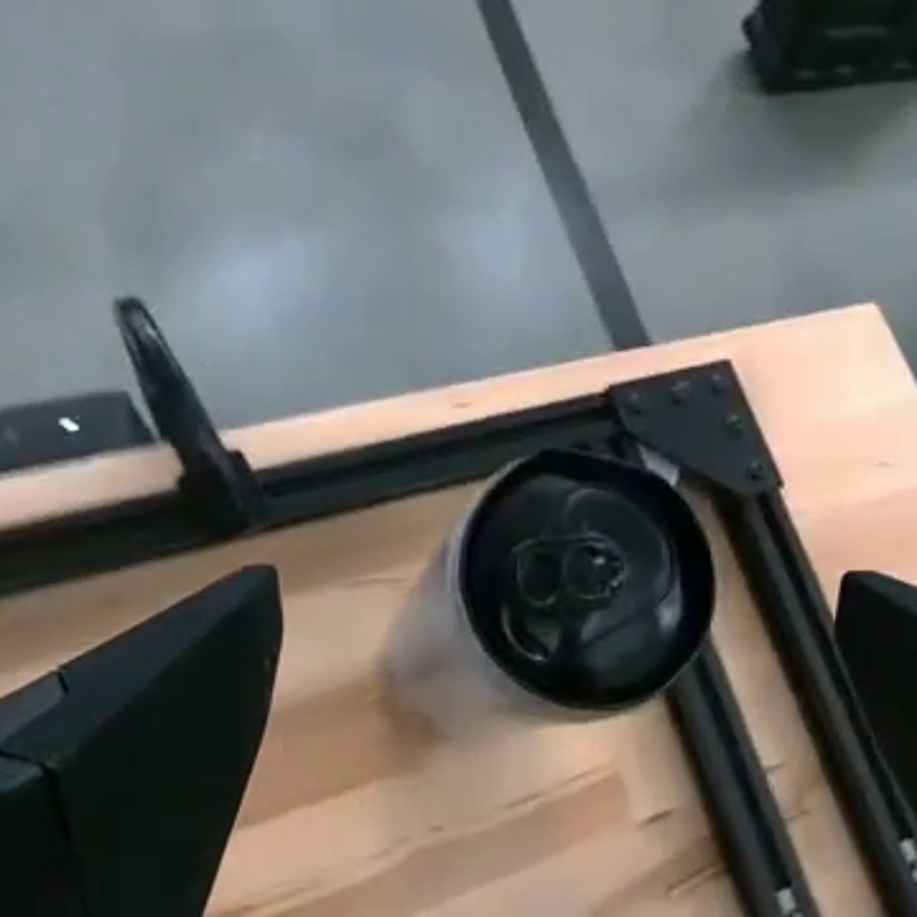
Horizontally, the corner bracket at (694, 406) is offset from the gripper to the right.
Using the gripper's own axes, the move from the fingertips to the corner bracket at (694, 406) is 2.8 inches to the right, 1.8 inches down and 9.5 inches forward.
